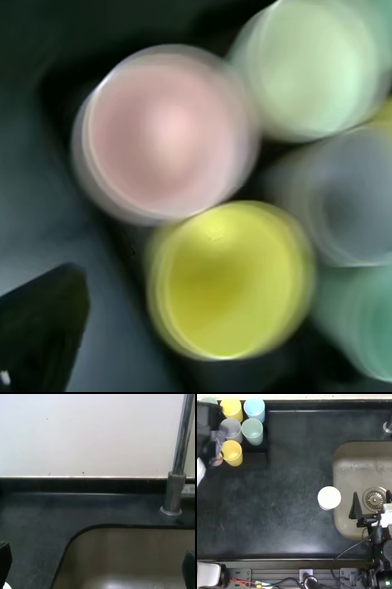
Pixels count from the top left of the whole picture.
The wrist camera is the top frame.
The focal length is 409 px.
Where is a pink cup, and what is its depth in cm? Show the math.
Position in the image: (167, 134)
Opposite edges: (126, 58), (195, 214)
Span in pixels = sqrt((195 - 126)**2 + (214 - 58)**2) = 171 px
Actual span ~ 8.5 cm
Distance = focal length * actual span / span in pixels = 409 * 8.5 / 171 = 20.3 cm
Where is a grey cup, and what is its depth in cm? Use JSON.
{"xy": [348, 197], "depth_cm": 26.4}
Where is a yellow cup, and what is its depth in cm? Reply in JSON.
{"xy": [229, 279], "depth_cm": 22.5}
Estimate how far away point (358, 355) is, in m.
0.267
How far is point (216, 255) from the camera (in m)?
0.221
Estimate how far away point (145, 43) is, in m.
0.289
